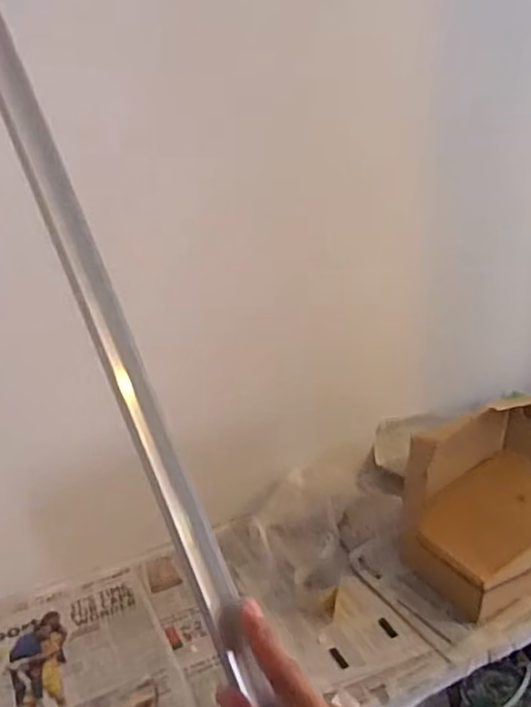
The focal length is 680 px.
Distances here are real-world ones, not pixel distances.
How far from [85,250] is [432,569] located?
0.99m

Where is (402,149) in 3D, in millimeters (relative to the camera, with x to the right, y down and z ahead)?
(311, -457, 1561)

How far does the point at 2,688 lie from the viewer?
1.05 metres

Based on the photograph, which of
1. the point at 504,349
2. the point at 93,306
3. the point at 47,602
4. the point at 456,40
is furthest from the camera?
the point at 504,349

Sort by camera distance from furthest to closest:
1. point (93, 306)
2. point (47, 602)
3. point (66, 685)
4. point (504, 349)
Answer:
point (504, 349) → point (47, 602) → point (66, 685) → point (93, 306)

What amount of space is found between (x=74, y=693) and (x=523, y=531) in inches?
31.81

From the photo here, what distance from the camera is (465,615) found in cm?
112.0

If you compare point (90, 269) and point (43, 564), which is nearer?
point (90, 269)

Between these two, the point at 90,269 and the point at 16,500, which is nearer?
the point at 90,269

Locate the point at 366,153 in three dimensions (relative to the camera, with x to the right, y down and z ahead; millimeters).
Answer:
(232, -453, 1575)

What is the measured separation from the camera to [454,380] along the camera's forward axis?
1747mm

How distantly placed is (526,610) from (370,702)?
0.33 m

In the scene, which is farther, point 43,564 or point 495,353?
point 495,353

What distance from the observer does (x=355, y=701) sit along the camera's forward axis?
38.30 inches

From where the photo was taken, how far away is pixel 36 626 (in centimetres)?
117.0

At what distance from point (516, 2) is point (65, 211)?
4.372 feet

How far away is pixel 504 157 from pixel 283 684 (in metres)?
1.46

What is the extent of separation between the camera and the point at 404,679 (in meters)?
1.04

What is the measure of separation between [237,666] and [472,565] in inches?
34.38

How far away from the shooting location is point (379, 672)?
1068mm

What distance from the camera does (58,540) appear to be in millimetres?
1289

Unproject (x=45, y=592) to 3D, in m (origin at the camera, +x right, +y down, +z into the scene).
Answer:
(-0.414, 0.453, 1.257)

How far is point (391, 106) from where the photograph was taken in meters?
1.52
